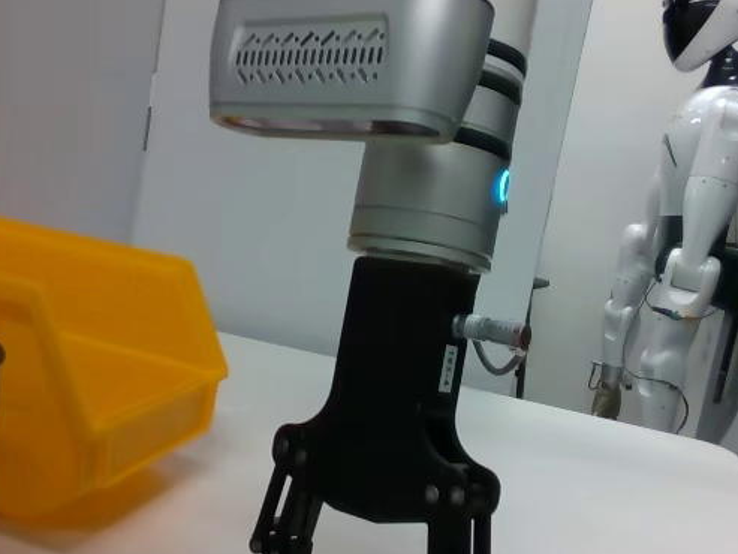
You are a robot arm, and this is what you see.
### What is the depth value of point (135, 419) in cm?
The camera is separated from point (135, 419) by 44.4 cm.

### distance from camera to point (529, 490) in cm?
The range from the camera to point (529, 490) is 60.4 cm.

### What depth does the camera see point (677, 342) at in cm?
The distance from the camera to point (677, 342) is 184.1 cm.

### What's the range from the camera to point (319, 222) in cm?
In camera coordinates, point (319, 222) has a depth of 88.4 cm.

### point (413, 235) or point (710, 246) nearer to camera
From the camera's viewpoint, the closer of point (413, 235) and point (710, 246) is point (413, 235).

